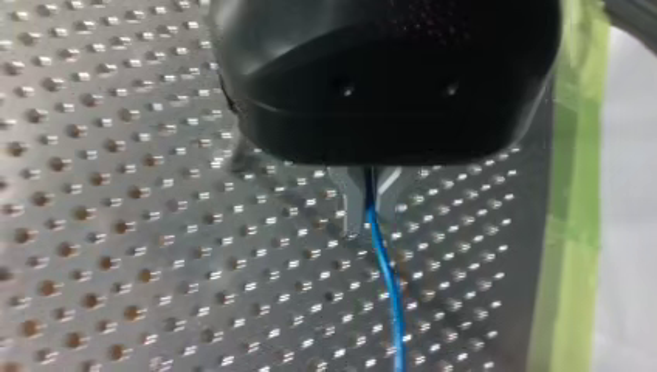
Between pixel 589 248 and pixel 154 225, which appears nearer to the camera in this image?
pixel 154 225

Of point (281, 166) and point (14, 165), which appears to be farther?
point (281, 166)

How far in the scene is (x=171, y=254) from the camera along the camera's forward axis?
0.825 ft

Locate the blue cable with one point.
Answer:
(389, 279)

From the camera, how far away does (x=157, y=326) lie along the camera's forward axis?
0.240 m

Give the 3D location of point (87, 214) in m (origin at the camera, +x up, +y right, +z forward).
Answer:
(-0.007, -0.126, 0.242)

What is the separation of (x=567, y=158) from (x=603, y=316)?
0.400 feet

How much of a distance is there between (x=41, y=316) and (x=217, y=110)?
141 millimetres

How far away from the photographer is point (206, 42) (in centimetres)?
29.0

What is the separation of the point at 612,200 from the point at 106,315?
371 millimetres

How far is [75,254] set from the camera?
0.774 ft

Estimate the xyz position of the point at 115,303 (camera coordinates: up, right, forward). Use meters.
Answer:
(-0.051, -0.109, 0.237)

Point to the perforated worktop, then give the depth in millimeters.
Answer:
(116, 233), 245 millimeters

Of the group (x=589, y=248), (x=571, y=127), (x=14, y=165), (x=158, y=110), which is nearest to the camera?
(x=14, y=165)

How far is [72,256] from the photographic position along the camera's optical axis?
23.5cm

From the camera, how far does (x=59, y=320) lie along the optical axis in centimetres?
22.6

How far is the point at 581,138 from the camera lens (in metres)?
0.385

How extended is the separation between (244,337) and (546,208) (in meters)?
0.238

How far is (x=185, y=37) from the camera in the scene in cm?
28.6
